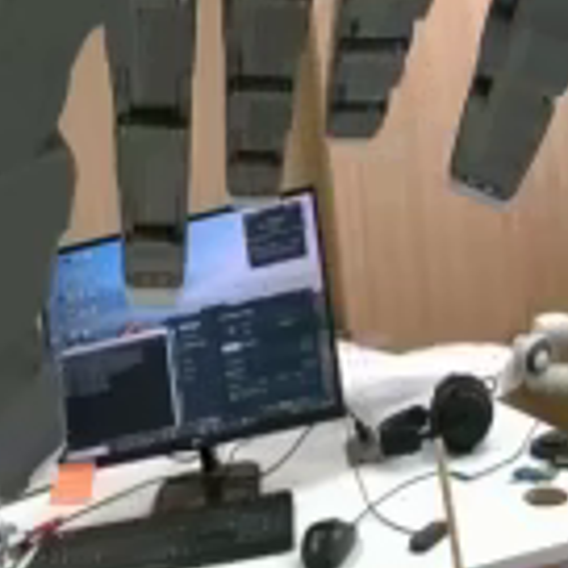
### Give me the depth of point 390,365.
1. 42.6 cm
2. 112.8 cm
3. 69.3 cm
2. 112.8 cm

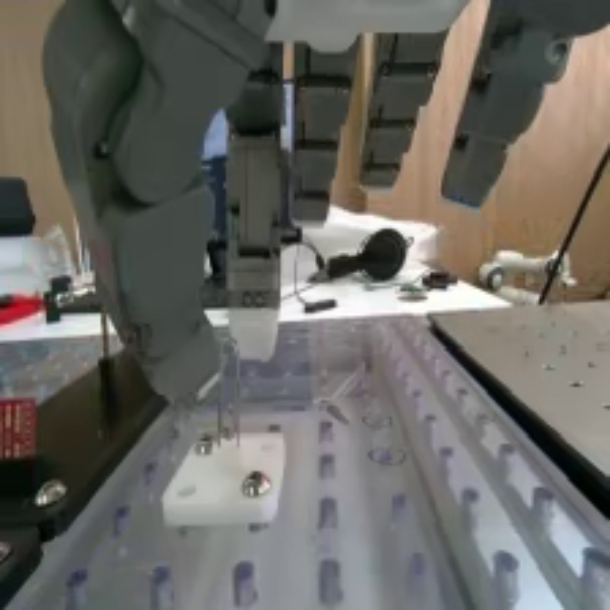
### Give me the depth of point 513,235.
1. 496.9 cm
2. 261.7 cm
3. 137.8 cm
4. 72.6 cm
2. 261.7 cm

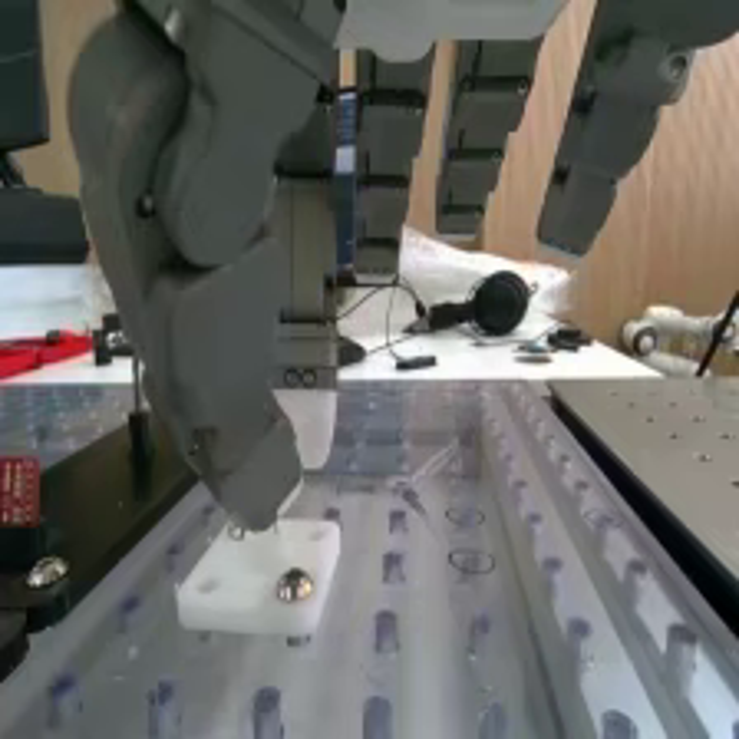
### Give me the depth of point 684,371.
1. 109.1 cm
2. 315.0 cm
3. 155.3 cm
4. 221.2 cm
4. 221.2 cm

